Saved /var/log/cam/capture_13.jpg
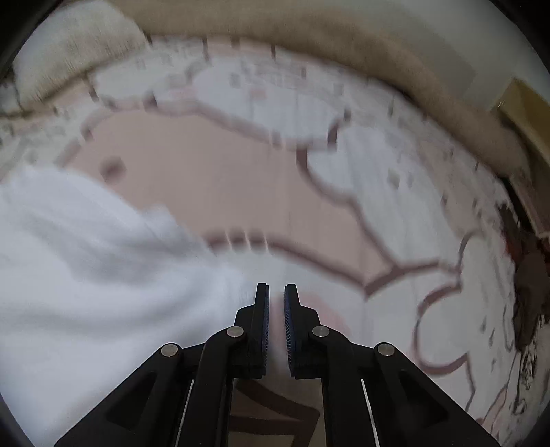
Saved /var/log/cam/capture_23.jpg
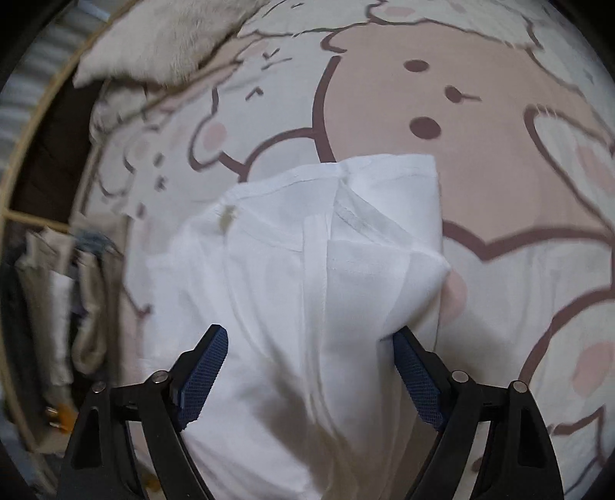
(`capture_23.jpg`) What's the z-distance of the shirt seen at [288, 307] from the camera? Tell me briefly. Maybe 6.6 inches.
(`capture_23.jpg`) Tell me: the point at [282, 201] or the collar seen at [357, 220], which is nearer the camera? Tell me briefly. The collar seen at [357, 220] sits closer.
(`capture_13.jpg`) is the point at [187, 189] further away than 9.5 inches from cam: No
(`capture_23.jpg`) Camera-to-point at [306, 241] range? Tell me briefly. 6.5 inches, roughly.
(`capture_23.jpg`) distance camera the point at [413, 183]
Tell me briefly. 5.8 inches or so.
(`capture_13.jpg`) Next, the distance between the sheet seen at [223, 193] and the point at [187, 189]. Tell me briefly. Straight line: 1.2 inches.
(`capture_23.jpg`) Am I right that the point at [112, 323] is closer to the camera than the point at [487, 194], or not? No
